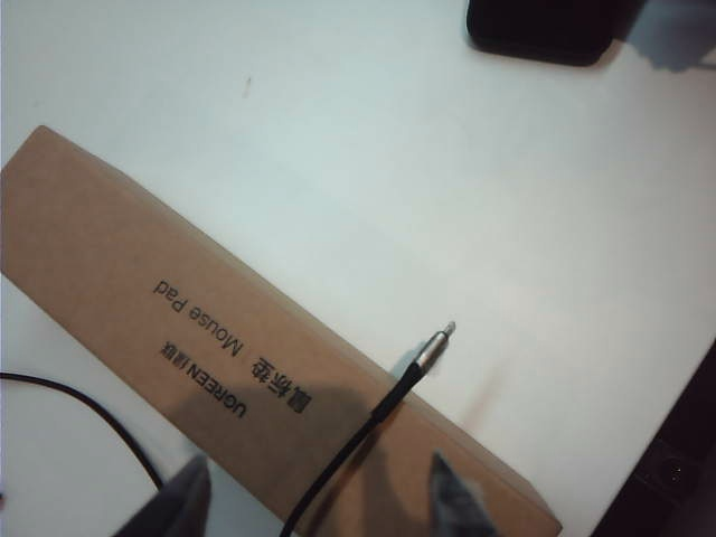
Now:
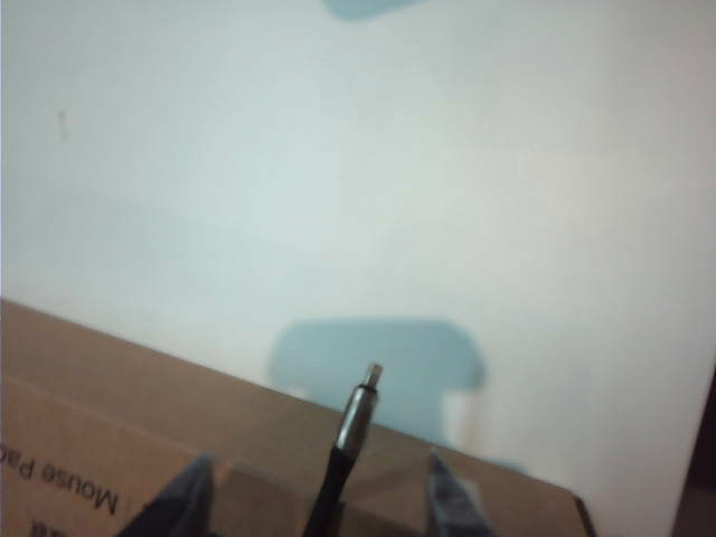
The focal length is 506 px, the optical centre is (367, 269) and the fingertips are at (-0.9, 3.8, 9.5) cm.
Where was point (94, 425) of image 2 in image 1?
[244, 292]
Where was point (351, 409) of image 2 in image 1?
[432, 343]
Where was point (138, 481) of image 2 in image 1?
[263, 339]
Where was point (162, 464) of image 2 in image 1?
[285, 335]
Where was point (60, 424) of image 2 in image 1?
[219, 283]
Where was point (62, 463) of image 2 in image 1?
[208, 310]
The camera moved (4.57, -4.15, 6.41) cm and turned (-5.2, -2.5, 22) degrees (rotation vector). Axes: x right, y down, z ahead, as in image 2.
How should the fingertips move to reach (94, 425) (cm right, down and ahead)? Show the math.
In image 1: (244, 292)
Lens distortion: small
With the camera's turn undone = (244, 292) rotated by (5.2, 2.5, -22) degrees = (276, 287)
Disparity in x = 276 - 94 = 182 px
Pixels from centre = 276 - 367 = -91 px
Depth = (focal length × move right - pixels from centre × move ahead) / disparity = (506 × 4.57 - (-91) × 6.41) / 182 = (2312.42 - (-583.31)) / 182 = 2895.73 / 182 = 15.9 cm
Right of the camera = (x - centre x) × depth / focal length = (94 - 367) × 15.9 / 506 = -8.6 cm
Down from the camera = (y - centre y) × depth / focal length = (425 - 269) × 15.9 / 506 = 4.9 cm
Offset = (right, down, depth) - fingertips = (-8.6, 4.9, 15.9) - (-0.9, 3.8, 9.5) = (-7.7, 1.1, 6.4) cm
Would closing now pinch that exact spot? no
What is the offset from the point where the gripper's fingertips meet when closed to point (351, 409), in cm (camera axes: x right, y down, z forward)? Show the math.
In image 1: (432, 343)
Lens distortion: small
With the camera's turn undone = (432, 343) rotated by (5.2, 2.5, -22) degrees = (468, 264)
Disparity in y = 264 - 409 = -145 px
Pixels from centre = 264 - 269 = -5 px
Depth = (focal length × move down - pixels from centre × move ahead) / disparity = (506 × (-4.15) - (-5) × 6.41) / (-145) = (-2099.9 - (-32.05)) / (-145) = -2067.85 / (-145) = 14.3 cm
Right of the camera = (x - centre x) × depth / focal length = (351 - 367) × 14.3 / 506 = -0.5 cm
Down from the camera = (y - centre y) × depth / focal length = (409 - 269) × 14.3 / 506 = 4.0 cm
Offset = (right, down, depth) - fingertips = (-0.5, 4.0, 14.3) - (-0.9, 3.8, 9.5) = (0.4, 0.2, 4.8) cm
Would closing now pinch that exact spot? no
